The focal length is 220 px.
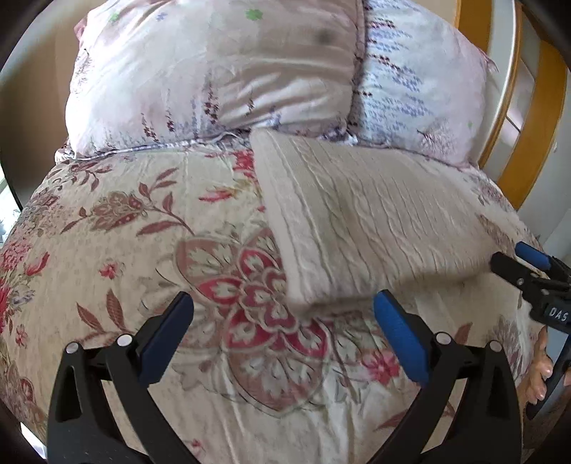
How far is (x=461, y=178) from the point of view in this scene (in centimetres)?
40.1

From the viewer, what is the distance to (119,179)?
23.5 centimetres

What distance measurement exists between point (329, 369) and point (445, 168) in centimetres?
52.4

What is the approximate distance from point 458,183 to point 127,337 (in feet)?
1.85

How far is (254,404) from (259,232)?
0.461 ft

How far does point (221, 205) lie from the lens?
0.714ft

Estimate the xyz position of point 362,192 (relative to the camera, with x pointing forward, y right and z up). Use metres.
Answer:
(0.169, 0.064, 0.033)

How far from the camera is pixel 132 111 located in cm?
22.6

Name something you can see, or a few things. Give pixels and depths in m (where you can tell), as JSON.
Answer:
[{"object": "flowered bed", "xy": [125, 250], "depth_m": 0.162}, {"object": "cream cable-knit sweater", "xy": [360, 214]}]

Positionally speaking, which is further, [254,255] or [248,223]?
[248,223]

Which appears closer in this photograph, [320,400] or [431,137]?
[320,400]

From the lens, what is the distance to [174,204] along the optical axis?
213mm

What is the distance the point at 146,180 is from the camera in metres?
0.24

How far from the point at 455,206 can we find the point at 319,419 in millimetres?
255

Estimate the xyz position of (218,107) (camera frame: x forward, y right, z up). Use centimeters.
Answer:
(26.3, -9.2, 17.7)

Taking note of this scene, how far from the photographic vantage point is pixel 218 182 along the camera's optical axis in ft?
0.81

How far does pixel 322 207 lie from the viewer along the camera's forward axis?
0.481 feet

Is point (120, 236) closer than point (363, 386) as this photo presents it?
No
